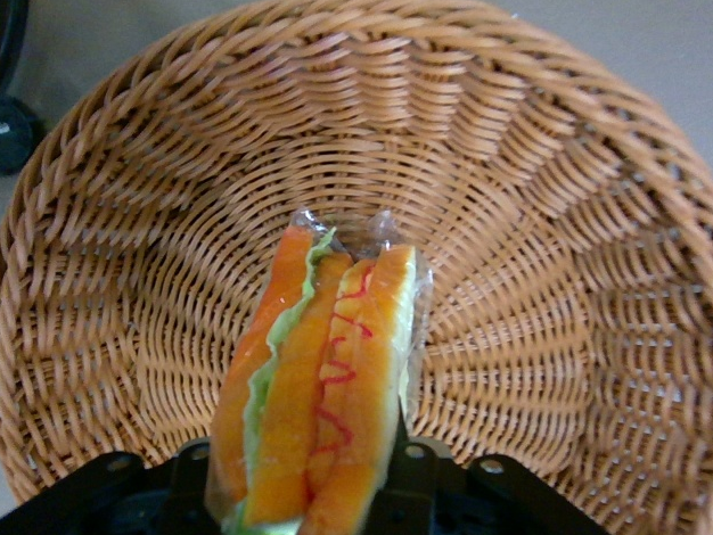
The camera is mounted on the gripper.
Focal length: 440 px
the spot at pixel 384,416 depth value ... 10.7cm
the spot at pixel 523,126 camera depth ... 15.8cm
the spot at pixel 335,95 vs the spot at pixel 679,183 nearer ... the spot at pixel 679,183
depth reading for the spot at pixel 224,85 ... 16.3cm
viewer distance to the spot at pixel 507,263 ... 18.8cm
